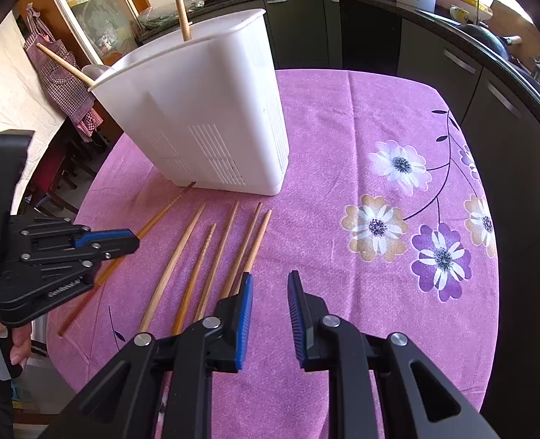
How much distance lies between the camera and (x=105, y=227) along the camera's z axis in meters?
0.25

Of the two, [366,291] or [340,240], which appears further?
[340,240]

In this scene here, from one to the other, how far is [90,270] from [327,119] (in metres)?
0.29

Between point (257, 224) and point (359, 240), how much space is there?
0.09 meters

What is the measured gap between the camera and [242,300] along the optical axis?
94 mm

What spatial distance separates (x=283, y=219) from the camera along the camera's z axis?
0.20 metres

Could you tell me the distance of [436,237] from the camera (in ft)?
0.55

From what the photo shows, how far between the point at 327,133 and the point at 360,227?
0.12 m

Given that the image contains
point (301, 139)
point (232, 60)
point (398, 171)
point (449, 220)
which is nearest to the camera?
point (232, 60)

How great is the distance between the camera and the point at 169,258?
209 millimetres

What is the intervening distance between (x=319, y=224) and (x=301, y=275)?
4.8 centimetres

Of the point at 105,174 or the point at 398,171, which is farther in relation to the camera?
the point at 105,174

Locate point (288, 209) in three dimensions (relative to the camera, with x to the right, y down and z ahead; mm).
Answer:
(17, -10, 208)

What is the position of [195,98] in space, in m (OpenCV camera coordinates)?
(-0.046, -0.075, 0.118)

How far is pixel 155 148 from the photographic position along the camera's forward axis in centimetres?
18.1

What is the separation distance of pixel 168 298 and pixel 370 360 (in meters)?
0.19

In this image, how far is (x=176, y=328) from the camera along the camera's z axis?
171mm

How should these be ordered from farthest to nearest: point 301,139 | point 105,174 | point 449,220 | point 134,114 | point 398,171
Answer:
point 105,174
point 301,139
point 398,171
point 449,220
point 134,114

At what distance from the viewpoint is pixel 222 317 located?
0.08 meters

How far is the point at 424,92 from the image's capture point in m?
0.26

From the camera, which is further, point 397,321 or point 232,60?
point 397,321

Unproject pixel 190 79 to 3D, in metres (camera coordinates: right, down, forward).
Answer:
(-0.045, -0.080, 0.104)

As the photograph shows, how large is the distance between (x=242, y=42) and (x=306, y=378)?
22.1cm
